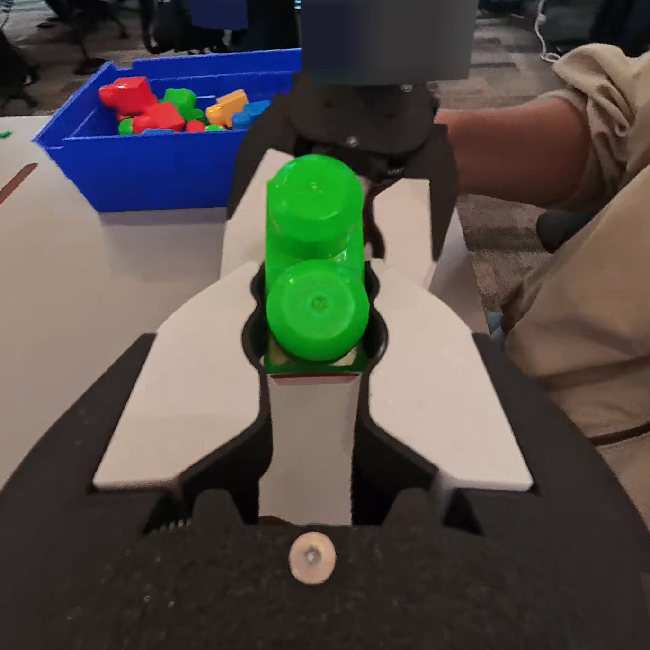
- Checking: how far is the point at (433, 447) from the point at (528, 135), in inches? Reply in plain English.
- The point at (528, 135) lies at a distance from the point at (433, 447) of about 13.6 inches.
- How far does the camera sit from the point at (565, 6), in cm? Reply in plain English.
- In camera coordinates, the point at (565, 6) has a depth of 274.7 centimetres.
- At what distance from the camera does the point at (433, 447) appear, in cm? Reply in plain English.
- The z-distance from the camera to the point at (433, 447) is 7.0 centimetres.
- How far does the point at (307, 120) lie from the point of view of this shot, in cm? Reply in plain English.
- Measured from the camera, the point at (307, 120) is 17.4 centimetres away.
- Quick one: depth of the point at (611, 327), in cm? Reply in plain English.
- The point at (611, 327) appears at a camera distance of 28.2 centimetres.
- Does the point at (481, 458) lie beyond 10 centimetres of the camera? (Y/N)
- N
